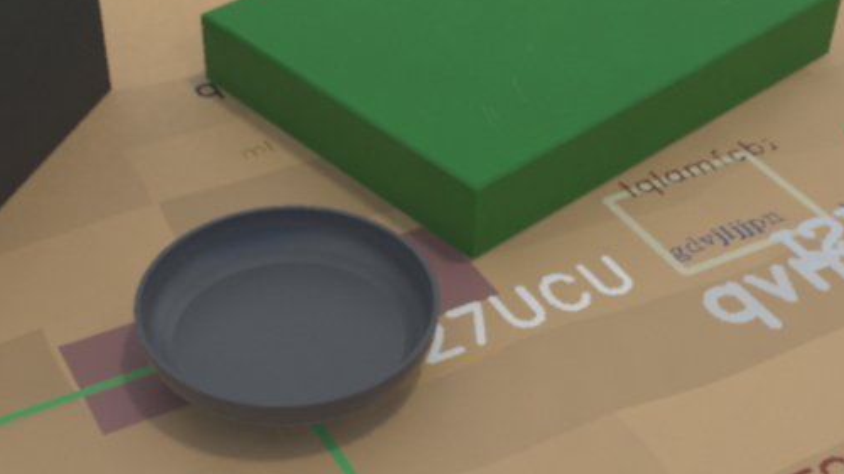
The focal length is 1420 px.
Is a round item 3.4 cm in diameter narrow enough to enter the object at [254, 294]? Yes
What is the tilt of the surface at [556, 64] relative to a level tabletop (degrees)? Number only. 0
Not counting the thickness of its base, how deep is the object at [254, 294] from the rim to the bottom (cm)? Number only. 1.2
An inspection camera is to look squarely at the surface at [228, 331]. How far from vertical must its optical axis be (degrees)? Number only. 0
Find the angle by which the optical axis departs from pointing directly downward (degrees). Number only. 52
